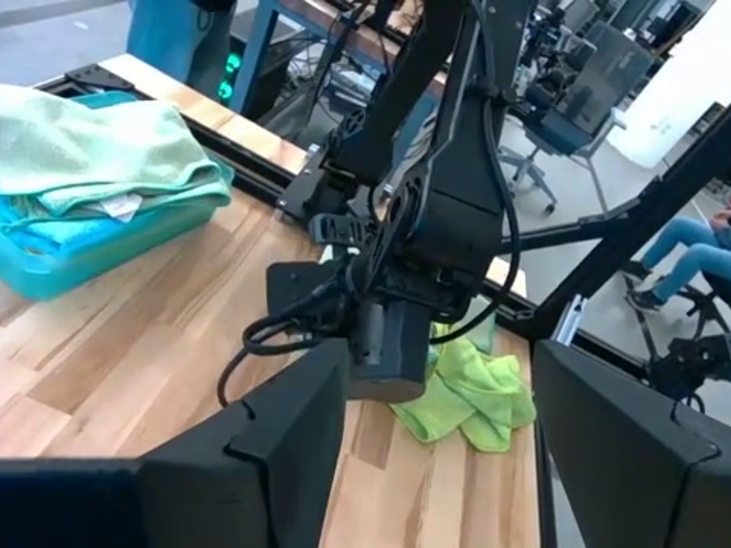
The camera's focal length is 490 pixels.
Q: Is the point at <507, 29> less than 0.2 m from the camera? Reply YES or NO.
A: NO
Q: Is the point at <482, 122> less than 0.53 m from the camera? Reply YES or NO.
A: YES
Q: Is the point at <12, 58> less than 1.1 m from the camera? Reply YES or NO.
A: NO
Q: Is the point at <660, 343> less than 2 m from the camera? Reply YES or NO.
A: NO
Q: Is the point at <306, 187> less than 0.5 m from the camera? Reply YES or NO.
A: NO
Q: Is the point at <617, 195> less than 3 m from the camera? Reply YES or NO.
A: NO
